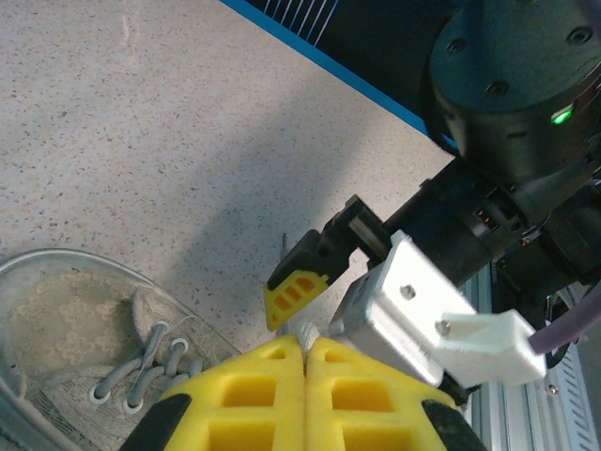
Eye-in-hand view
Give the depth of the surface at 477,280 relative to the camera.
17.1 inches
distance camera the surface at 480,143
5.6 inches
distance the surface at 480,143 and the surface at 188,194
9.8 inches
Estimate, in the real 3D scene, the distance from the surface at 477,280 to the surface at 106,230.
15.7 inches
